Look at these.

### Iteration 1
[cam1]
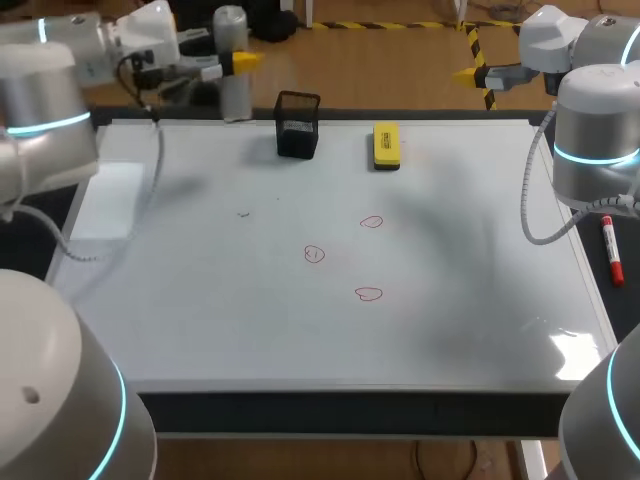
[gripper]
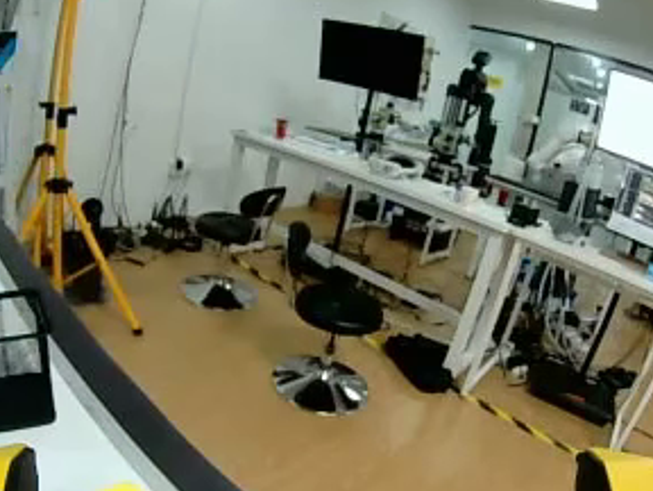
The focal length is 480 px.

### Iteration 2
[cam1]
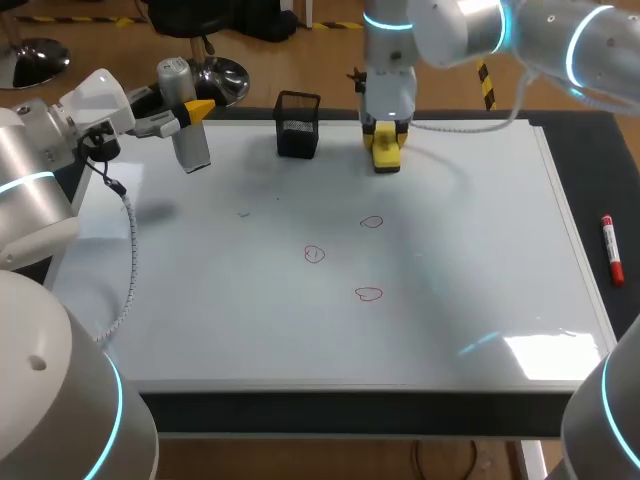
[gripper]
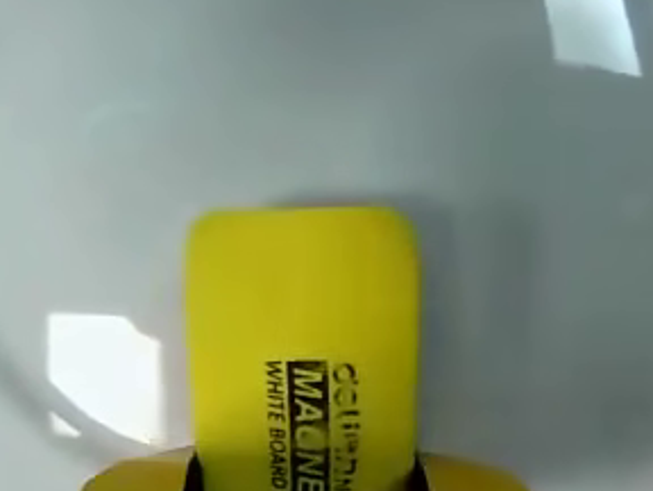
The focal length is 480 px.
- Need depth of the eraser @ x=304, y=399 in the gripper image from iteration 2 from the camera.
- 0.09m
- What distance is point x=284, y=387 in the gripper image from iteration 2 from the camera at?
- 0.09m
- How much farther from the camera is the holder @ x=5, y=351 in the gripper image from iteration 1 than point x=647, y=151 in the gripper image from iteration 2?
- 0.18m
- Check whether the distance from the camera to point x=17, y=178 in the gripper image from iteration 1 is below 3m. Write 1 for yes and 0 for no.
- 1
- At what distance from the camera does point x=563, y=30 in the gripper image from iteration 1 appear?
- 4.74m
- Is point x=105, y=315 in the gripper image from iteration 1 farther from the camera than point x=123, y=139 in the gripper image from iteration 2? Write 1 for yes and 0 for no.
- 1
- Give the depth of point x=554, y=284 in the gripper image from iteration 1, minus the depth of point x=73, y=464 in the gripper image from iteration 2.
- 2.48m
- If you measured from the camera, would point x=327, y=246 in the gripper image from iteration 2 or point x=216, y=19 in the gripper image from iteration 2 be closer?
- Point x=327, y=246 in the gripper image from iteration 2
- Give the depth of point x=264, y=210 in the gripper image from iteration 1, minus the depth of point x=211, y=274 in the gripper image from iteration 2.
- 1.94m
